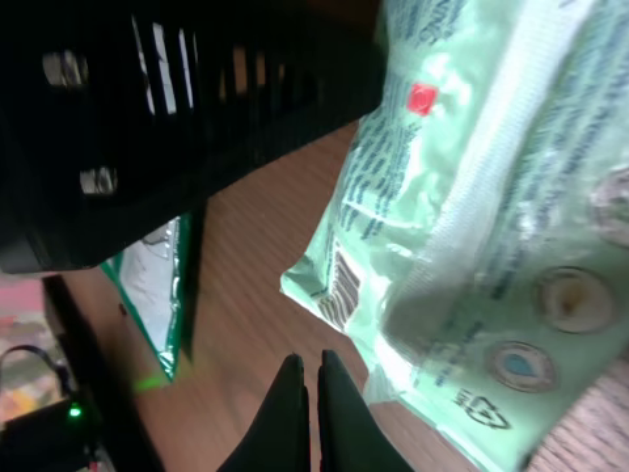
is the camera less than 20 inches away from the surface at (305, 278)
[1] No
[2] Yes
2
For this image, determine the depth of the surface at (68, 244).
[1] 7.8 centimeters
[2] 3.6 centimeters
1
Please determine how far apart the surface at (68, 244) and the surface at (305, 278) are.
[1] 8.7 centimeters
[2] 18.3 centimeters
1
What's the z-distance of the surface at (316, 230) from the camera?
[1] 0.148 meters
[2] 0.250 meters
1
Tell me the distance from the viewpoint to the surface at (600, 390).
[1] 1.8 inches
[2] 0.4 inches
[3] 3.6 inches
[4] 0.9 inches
3
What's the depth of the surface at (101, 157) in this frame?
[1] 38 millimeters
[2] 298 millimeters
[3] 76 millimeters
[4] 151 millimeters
3
